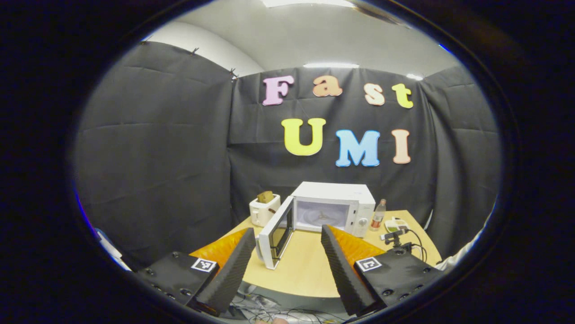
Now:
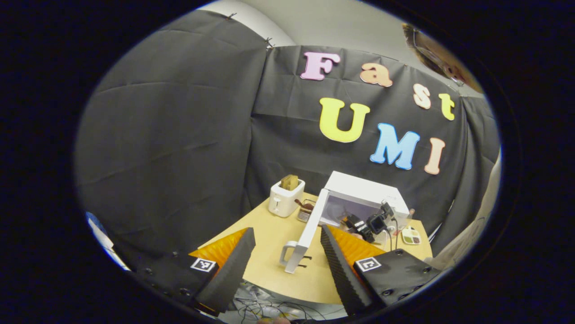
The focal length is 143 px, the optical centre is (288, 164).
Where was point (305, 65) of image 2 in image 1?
[265, 92]
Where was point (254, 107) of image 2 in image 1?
[228, 138]
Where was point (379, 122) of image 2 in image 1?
[336, 130]
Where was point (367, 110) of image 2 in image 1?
[323, 121]
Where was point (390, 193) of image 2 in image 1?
[356, 190]
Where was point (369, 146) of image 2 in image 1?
[333, 153]
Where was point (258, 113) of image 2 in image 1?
[232, 143]
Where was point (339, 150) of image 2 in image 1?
[307, 163]
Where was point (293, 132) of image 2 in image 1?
[264, 154]
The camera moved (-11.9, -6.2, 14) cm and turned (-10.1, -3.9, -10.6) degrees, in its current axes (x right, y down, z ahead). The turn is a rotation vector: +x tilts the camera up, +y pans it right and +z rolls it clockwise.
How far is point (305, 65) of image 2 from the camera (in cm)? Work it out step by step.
In image 1: (265, 92)
Lens distortion: too large to triangulate
Depth ≈ 87.7 cm
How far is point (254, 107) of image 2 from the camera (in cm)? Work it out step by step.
In image 1: (228, 138)
Lens distortion: too large to triangulate
Depth ≈ 106.2 cm
